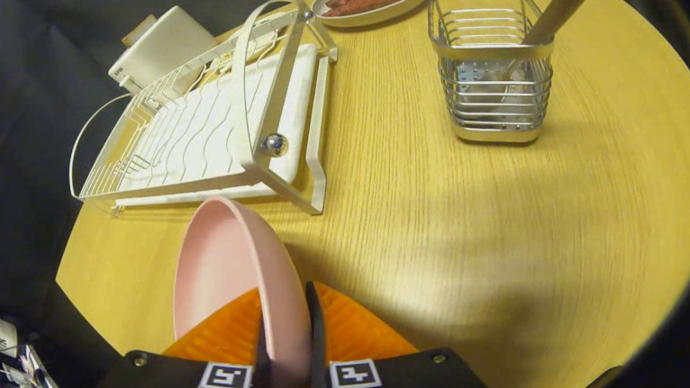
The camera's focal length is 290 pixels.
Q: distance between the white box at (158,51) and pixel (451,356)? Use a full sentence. In the real scene, the white box at (158,51) and pixel (451,356) are separated by 592 mm, point to point.
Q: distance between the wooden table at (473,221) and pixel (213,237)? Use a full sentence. In the real scene, the wooden table at (473,221) and pixel (213,237) are separated by 189 mm, point to point.
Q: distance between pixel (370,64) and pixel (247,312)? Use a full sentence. In the real scene, pixel (370,64) and pixel (247,312) are separated by 295 mm, point to point.
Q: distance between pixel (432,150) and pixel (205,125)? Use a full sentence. In the real scene, pixel (432,150) and pixel (205,125) are separated by 295 mm, point to point.
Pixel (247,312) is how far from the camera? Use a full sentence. The distance between the lens and pixel (247,312) is 106 mm.
